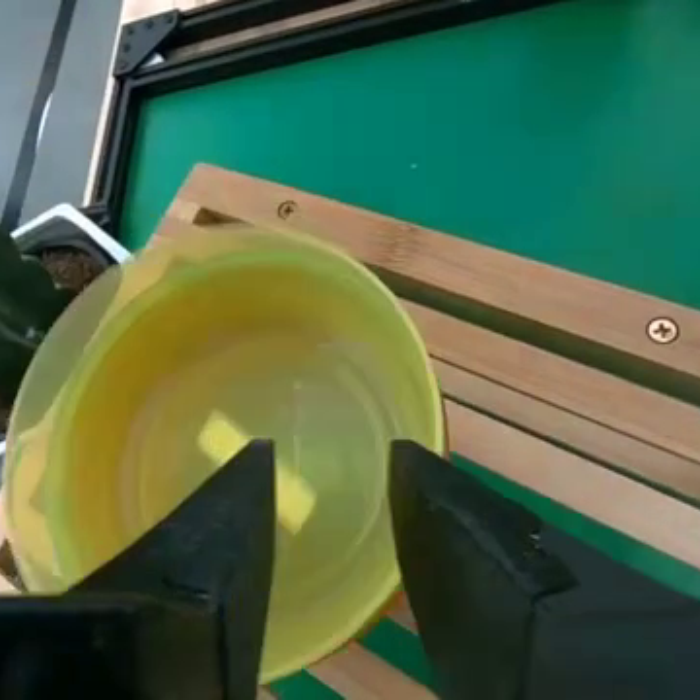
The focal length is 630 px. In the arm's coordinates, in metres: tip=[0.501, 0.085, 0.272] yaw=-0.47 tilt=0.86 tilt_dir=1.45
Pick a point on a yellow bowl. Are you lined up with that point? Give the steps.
Yellow bowl: at (234, 341)
Spot straight below the gripper: (484, 590)
Error right in the picture ≈ -0.050 m
Error up in the picture ≈ 0.062 m
Picture right, in the arm's axes = (cos(yaw), sin(yaw)) = (cos(-0.47), sin(-0.47)) = (0.892, -0.453)
Picture up, in the arm's axes = (-sin(yaw), cos(yaw)) = (0.453, 0.892)
Move = error right × picture right + error up × picture up = -0.050 × (0.892, -0.453) + 0.062 × (0.453, 0.892) = (-0.017, 0.078) m
New position = tip + move = (0.501, 0.085) + (-0.017, 0.078) = (0.484, 0.163) m
Distance to move = √((-0.017)² + 0.078²) = 0.080 m
Lined up (within 0.02 m)? 0.080 ≥ 0.02, so no
